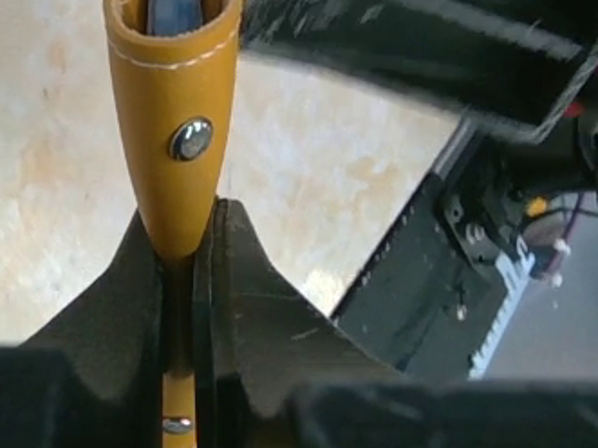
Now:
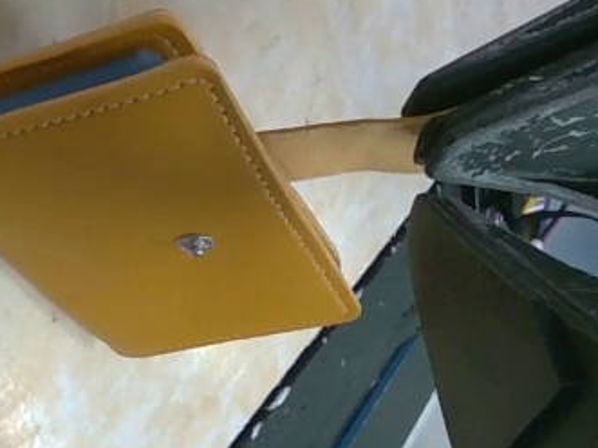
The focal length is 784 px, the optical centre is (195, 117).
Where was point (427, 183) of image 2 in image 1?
[389, 217]
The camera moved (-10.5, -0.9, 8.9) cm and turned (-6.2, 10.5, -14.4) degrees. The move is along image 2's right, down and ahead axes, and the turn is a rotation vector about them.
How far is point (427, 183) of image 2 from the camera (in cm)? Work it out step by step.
Match in image 1: (389, 217)
Lens distortion: small
Corrected for the turn = (389, 217) rotated by (6.2, -10.5, 14.4) degrees = (223, 157)
Parallax in x = 223 − 427 = -204 px
Pixels from centre = 223 − 195 = 28 px
Depth = (focal length × move right − pixels from centre × move ahead) ÷ parallax = (784 × (-10.5) − 28 × 8.9) ÷ (-204) = (-8232 − 249.2) ÷ (-204) = -8481.2 ÷ (-204) = 41.6 cm
